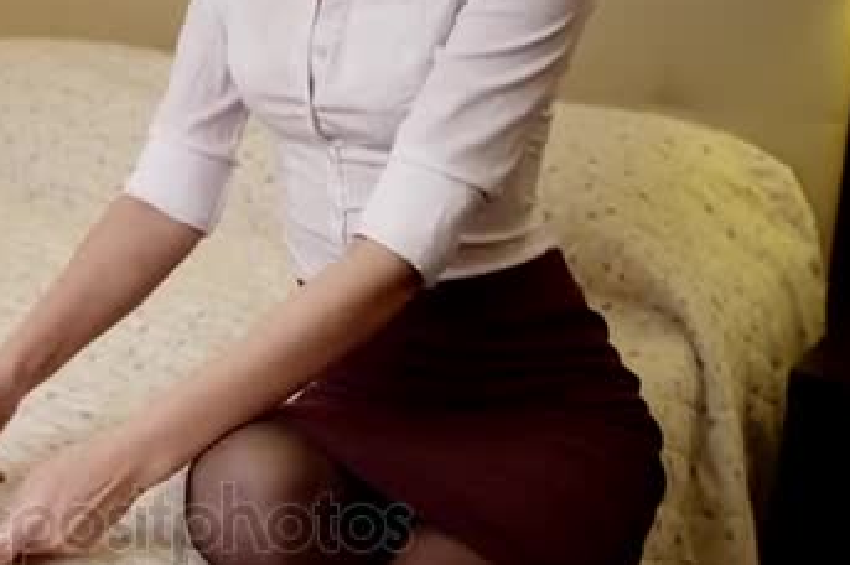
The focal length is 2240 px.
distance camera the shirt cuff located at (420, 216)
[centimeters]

200.1

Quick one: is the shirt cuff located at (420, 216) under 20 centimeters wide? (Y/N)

Y.

